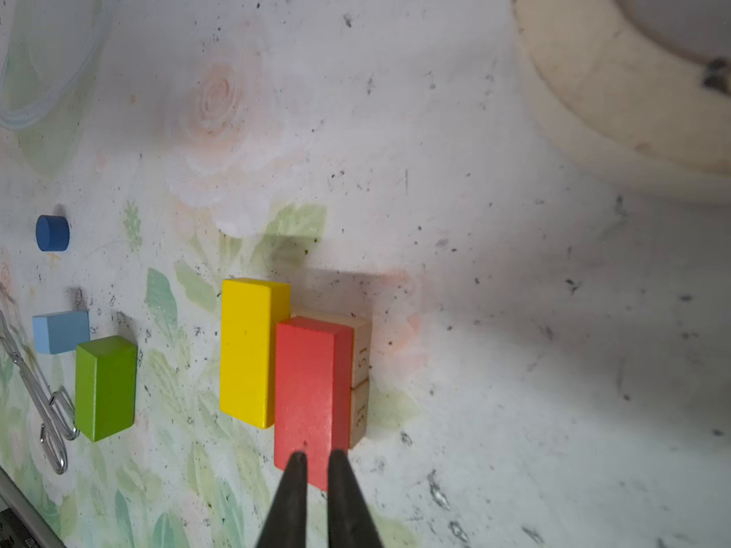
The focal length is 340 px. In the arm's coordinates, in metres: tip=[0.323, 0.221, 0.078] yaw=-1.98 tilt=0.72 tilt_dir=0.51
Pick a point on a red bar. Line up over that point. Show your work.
Red bar: at (313, 376)
Going straight down, the gripper lands at: (399, 392)
Offset right in the image ≈ -0.024 m
Offset up in the image ≈ 0.010 m
Image right, in the arm's axes = (cos(yaw), sin(yaw)) = (cos(-1.98), sin(-1.98)) = (-0.398, -0.917)
Image up, in the arm's axes = (-sin(yaw), cos(yaw)) = (0.917, -0.398)
Move = offset right * image right + offset up * image up = -0.024 * (-0.398, -0.917) + 0.010 * (0.917, -0.398) = (0.019, 0.018) m
Target = tip + move = (0.323, 0.221) + (0.019, 0.018) = (0.342, 0.239) m
Length of the move = sqrt(0.019^2 + 0.018^2) = 0.026 m
Already lined up (within 0.02 m)? 0.026 >= 0.02, so no
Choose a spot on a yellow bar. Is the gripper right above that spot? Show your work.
Yellow bar: at (255, 301)
Going straight down, the gripper lands at: (399, 392)
Offset right in the image ≈ -0.055 m
Offset up in the image ≈ 0.036 m
Image right, in the arm's axes = (cos(yaw), sin(yaw)) = (cos(-1.98), sin(-1.98)) = (-0.398, -0.917)
Image up, in the arm's axes = (-sin(yaw), cos(yaw)) = (0.917, -0.398)
Move = offset right * image right + offset up * image up = -0.055 * (-0.398, -0.917) + 0.036 * (0.917, -0.398) = (0.055, 0.036) m
Target = tip + move = (0.323, 0.221) + (0.055, 0.036) = (0.378, 0.257) m
Length of the move = sqrt(0.055^2 + 0.036^2) = 0.066 m
Lined up (within 0.02 m)? 0.066 >= 0.02, so no
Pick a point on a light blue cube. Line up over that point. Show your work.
Light blue cube: at (61, 331)
Going straight down, the gripper lands at: (399, 392)
Offset right in the image ≈ -0.275 m
Offset up in the image ≈ -0.002 m
Image right, in the arm's axes = (cos(yaw), sin(yaw)) = (cos(-1.98), sin(-1.98)) = (-0.398, -0.917)
Image up, in the arm's axes = (-sin(yaw), cos(yaw)) = (0.917, -0.398)
Move = offset right * image right + offset up * image up = -0.275 * (-0.398, -0.917) + (-0.002) * (0.917, -0.398) = (0.108, 0.253) m
Target = tip + move = (0.323, 0.221) + (0.108, 0.253) = (0.431, 0.474) m
Length of the move = sqrt(0.108^2 + 0.253^2) = 0.275 m
Already lined up (within 0.02 m)? 0.275 >= 0.02, so no
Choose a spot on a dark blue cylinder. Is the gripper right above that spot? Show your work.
Dark blue cylinder: at (50, 225)
Going straight down, the gripper lands at: (399, 392)
Offset right in the image ≈ -0.307 m
Offset up in the image ≈ 0.079 m
Image right, in the arm's axes = (cos(yaw), sin(yaw)) = (cos(-1.98), sin(-1.98)) = (-0.398, -0.917)
Image up, in the arm's axes = (-sin(yaw), cos(yaw)) = (0.917, -0.398)
Move = offset right * image right + offset up * image up = -0.307 * (-0.398, -0.917) + 0.079 * (0.917, -0.398) = (0.195, 0.250) m
Target = tip + move = (0.323, 0.221) + (0.195, 0.250) = (0.518, 0.471) m
Length of the move = sqrt(0.195^2 + 0.250^2) = 0.317 m
Lined up (within 0.02 m)? 0.317 >= 0.02, so no
